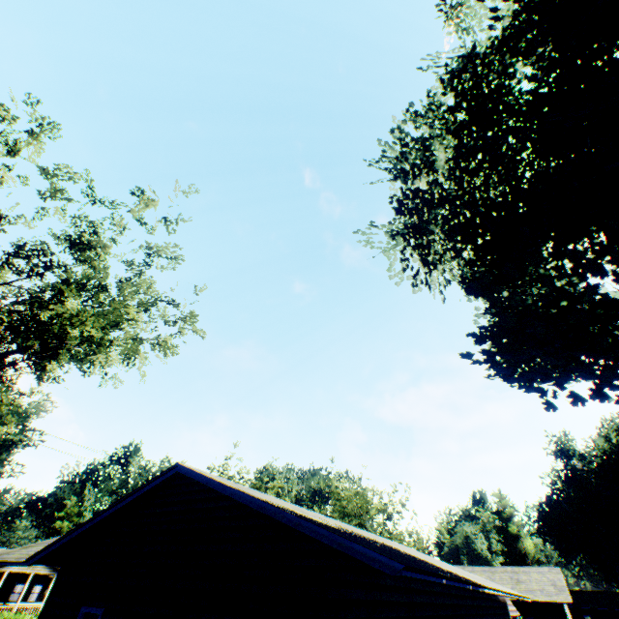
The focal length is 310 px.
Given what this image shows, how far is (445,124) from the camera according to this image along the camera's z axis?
1473 centimetres

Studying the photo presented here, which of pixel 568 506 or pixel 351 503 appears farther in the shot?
pixel 351 503

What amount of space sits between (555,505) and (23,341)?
8607cm

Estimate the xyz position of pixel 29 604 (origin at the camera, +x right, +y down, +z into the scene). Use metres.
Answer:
(-29.91, 31.46, 33.06)

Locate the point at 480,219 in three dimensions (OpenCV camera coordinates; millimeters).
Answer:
(6627, -3511, 12016)

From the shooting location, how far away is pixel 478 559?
260 ft

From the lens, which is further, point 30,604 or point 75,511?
point 75,511

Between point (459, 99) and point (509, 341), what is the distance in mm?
11399

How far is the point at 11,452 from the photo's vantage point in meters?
53.0

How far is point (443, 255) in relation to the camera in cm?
1415

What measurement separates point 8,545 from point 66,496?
39.7 metres

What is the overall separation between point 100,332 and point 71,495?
7536cm

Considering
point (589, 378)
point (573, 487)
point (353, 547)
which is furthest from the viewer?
point (573, 487)

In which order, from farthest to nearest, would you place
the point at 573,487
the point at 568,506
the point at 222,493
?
the point at 573,487, the point at 568,506, the point at 222,493

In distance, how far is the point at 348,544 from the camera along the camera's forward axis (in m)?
5.43

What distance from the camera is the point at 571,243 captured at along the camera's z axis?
10188 mm

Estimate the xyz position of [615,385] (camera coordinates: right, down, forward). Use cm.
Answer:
(624, 155, 631)

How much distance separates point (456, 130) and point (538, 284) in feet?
23.8

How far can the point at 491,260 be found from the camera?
504 inches

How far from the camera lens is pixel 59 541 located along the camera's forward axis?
32.3 ft

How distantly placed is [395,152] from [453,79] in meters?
5.19

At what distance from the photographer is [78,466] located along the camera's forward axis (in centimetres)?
7625

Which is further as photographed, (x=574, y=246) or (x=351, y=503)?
(x=351, y=503)
